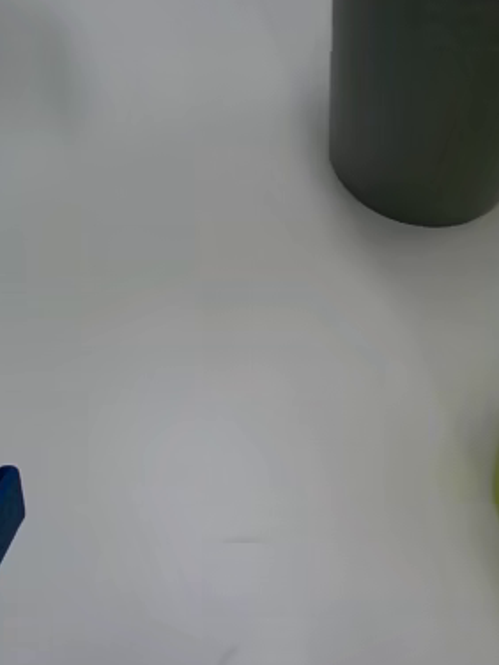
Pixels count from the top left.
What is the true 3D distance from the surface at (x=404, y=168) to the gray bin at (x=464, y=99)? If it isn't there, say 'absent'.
8.4 cm
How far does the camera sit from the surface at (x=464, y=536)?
42.9 cm
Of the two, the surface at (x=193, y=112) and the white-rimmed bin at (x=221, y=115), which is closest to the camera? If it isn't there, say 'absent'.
absent
